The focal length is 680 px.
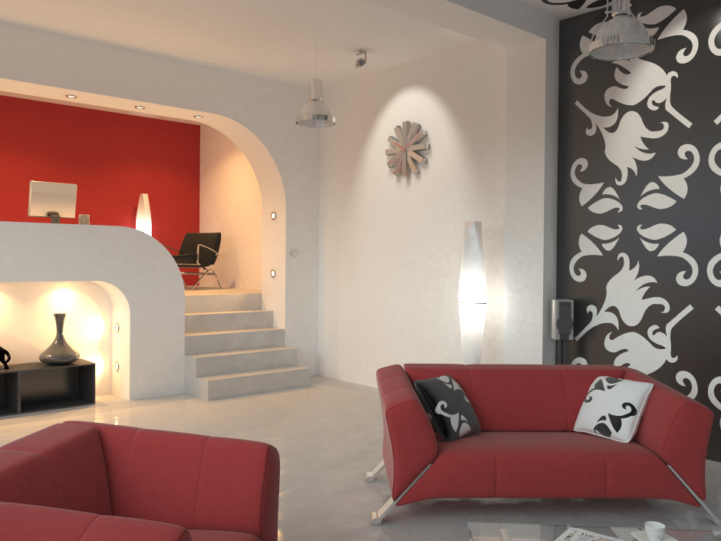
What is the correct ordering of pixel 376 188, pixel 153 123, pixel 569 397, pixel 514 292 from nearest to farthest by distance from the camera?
pixel 569 397, pixel 514 292, pixel 376 188, pixel 153 123

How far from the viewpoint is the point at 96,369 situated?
7.00m

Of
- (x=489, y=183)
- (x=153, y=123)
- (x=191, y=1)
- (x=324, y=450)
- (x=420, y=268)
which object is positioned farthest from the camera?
(x=153, y=123)

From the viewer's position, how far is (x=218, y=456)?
2712 mm

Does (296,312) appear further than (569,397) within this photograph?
Yes

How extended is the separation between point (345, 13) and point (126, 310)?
3573 millimetres

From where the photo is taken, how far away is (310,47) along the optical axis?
262 inches

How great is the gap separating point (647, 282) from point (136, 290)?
186 inches

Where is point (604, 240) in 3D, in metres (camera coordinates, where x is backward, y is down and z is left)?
(-5.58, -0.24, -1.99)

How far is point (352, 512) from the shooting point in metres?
3.86

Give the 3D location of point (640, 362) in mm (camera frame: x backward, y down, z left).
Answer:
(-5364, 719, -2185)

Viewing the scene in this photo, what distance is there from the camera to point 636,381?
14.0 feet

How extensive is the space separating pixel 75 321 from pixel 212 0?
3473 millimetres

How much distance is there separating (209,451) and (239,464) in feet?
0.46

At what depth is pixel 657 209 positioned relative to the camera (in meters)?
5.25

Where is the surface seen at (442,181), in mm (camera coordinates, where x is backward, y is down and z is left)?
(-6870, -898, -823)

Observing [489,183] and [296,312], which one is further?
[296,312]

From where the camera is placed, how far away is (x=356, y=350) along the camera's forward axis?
309 inches

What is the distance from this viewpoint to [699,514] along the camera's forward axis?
391cm

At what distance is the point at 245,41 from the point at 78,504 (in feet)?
16.5

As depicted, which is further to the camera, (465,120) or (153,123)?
(153,123)

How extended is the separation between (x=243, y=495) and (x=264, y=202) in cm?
600

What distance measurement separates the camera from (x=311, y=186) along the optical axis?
826 cm
